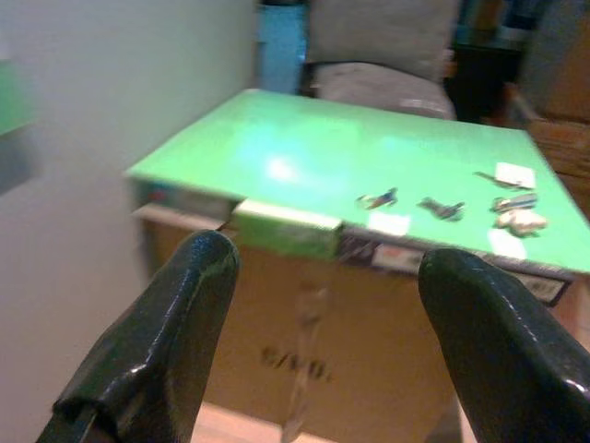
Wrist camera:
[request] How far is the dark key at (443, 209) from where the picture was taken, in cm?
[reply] The dark key at (443, 209) sits about 49.2 centimeters away.
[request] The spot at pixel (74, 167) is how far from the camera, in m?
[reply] I'd say 0.448 meters.
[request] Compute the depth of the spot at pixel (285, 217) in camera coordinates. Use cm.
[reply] Roughly 45.5 centimeters.
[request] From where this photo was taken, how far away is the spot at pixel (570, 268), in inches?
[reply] 16.6 inches or so.
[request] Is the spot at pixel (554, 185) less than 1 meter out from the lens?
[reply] Yes.
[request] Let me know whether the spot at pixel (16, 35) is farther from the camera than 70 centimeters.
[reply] No.
